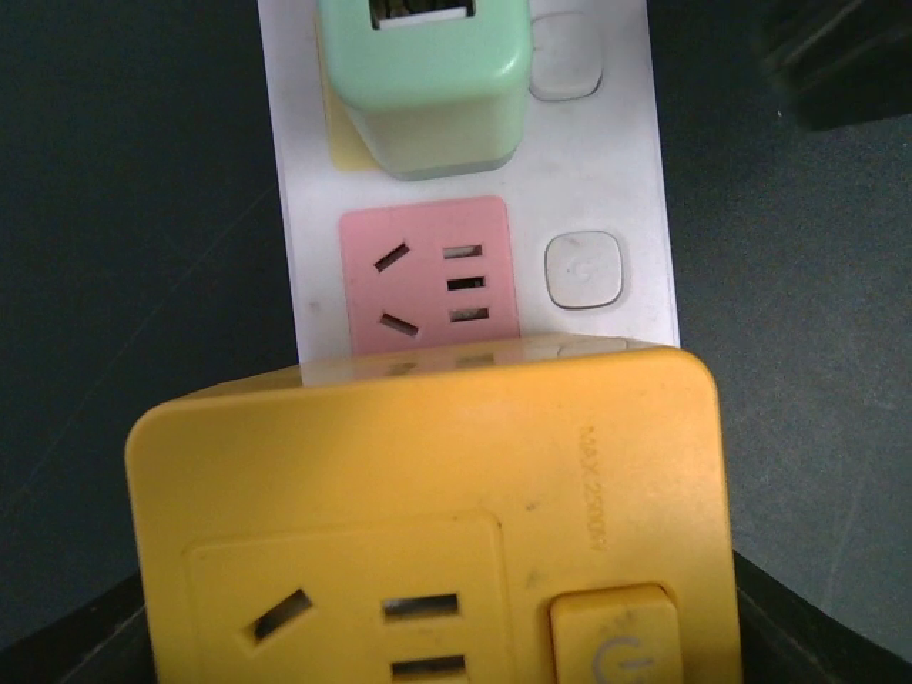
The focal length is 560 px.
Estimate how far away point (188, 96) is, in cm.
14.4
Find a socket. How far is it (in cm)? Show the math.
Location: (425, 267)
Edge pixels: (346, 284), (511, 265)
Apparent size = √((511 - 346)² + (284 - 265)²) = 166 px
Real size ≈ 3.3 cm
Distance = focal length × real size / apparent size = 560 × 3.3 / 166 = 11.1 cm
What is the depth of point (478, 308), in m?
0.112
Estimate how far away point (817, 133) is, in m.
0.138
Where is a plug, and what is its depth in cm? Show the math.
Location: (523, 530)
Edge pixels: (135, 513), (727, 508)
Apparent size = √((727 - 135)² + (513 - 508)²) = 592 px
Real size ≈ 5.9 cm
Distance = focal length × real size / apparent size = 560 × 5.9 / 592 = 5.6 cm
